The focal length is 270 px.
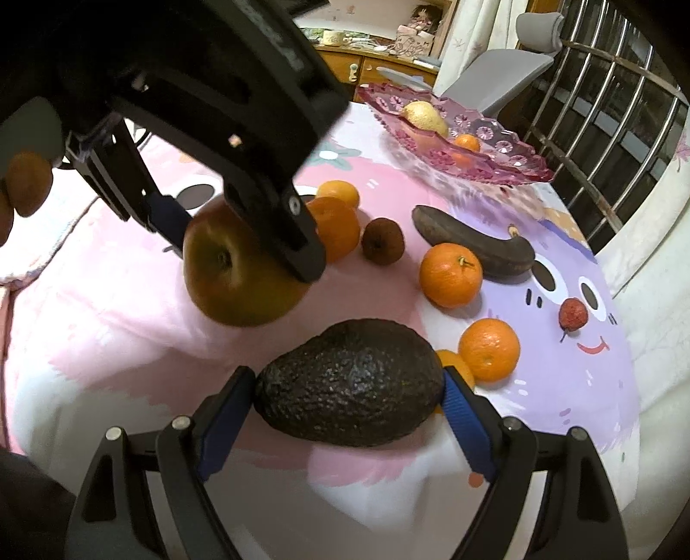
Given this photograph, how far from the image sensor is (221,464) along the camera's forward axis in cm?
6.9

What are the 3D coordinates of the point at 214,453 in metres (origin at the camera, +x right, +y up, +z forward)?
(-0.043, -0.051, 0.067)

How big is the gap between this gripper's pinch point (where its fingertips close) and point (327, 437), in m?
0.042

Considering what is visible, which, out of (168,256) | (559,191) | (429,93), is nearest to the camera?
(168,256)

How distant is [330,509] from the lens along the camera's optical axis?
0.102 meters

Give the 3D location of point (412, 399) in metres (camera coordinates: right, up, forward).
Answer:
(0.024, -0.038, 0.090)

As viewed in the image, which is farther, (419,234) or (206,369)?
(419,234)

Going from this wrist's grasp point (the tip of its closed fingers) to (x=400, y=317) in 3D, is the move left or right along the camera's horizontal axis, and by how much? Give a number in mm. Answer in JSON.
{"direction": "right", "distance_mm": 34}

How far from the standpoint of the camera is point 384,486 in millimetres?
111

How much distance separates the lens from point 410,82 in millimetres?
756

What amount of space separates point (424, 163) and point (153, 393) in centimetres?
35.9

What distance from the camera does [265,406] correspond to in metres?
0.100

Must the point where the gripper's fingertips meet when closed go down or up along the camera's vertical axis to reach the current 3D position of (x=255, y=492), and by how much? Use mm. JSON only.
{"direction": "down", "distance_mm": 63}

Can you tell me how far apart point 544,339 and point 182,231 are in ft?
0.898

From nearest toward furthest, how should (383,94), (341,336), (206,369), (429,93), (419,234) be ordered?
(341,336)
(206,369)
(419,234)
(383,94)
(429,93)

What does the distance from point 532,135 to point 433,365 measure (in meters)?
0.926

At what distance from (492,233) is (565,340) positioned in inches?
5.25

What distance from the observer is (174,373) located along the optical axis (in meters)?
0.125

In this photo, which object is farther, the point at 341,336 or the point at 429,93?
the point at 429,93

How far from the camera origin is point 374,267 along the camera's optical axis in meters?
0.187

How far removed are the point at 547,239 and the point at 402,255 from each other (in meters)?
0.245

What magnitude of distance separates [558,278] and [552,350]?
106mm

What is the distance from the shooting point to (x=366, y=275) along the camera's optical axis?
0.182 meters

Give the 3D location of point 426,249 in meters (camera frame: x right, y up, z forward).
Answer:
(0.066, 0.038, 0.207)

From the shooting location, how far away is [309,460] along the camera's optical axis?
11.5cm

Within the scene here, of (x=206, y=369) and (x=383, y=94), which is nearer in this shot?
(x=206, y=369)

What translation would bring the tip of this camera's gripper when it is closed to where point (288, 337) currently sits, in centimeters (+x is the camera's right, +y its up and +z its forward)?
(-3.4, 1.3, 2.0)
